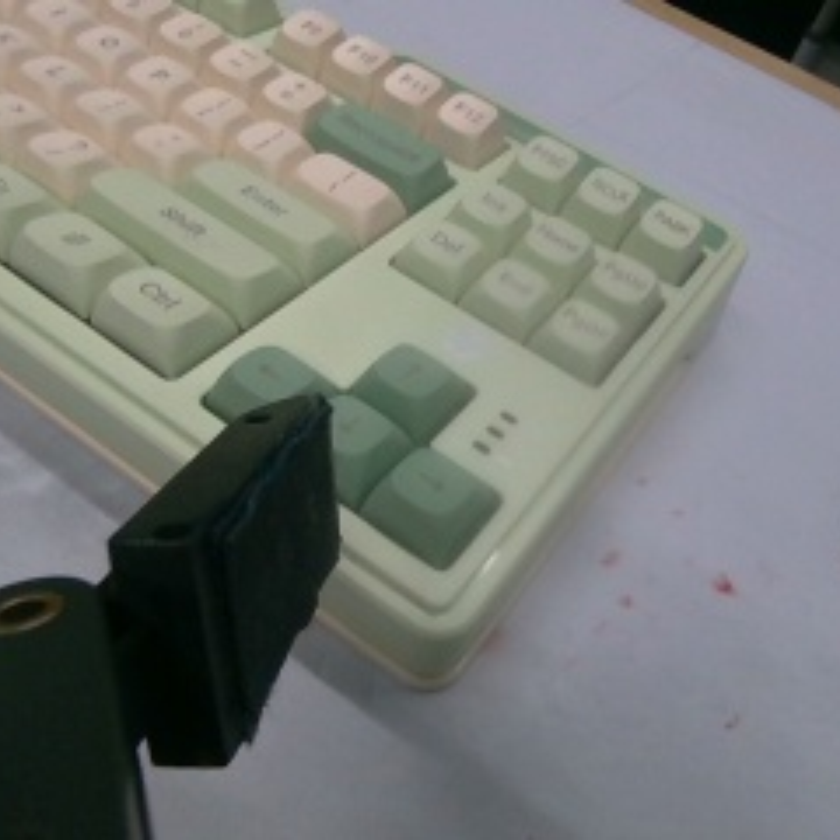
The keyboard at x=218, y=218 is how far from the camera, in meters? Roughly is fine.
0.17 meters

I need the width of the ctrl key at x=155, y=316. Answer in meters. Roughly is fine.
0.02 meters

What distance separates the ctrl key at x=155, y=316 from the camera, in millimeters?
146 millimeters

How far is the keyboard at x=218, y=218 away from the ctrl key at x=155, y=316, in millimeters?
37 millimeters

